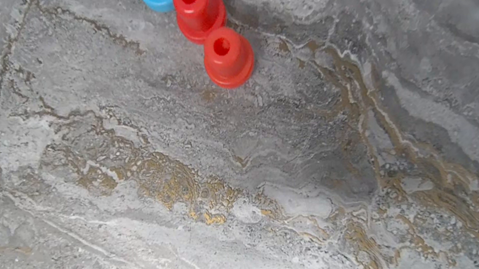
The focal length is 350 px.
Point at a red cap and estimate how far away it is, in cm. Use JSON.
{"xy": [230, 58], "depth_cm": 15.7}
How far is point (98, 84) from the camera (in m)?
0.203
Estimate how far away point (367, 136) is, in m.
0.187
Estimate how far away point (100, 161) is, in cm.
20.7
